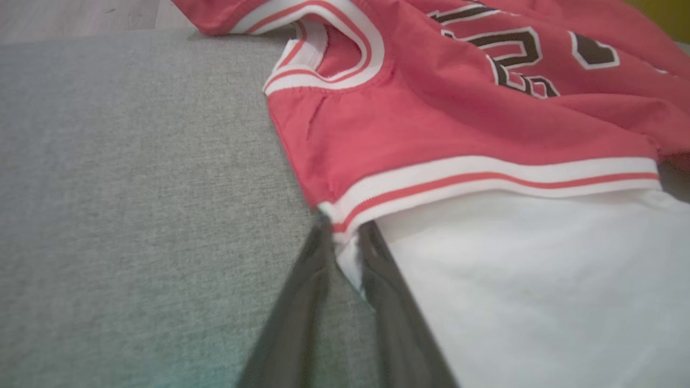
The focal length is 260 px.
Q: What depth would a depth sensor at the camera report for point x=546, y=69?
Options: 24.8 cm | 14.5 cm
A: 14.5 cm
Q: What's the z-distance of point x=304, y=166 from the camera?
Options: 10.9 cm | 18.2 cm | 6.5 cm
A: 10.9 cm
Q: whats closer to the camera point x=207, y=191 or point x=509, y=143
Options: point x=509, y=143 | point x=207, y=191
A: point x=207, y=191
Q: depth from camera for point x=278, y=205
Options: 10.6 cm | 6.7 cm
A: 10.6 cm
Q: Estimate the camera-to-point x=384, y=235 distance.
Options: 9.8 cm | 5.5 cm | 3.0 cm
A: 9.8 cm
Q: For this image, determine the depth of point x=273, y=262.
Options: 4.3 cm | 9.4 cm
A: 9.4 cm
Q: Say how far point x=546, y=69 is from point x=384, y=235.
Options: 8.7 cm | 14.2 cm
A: 14.2 cm
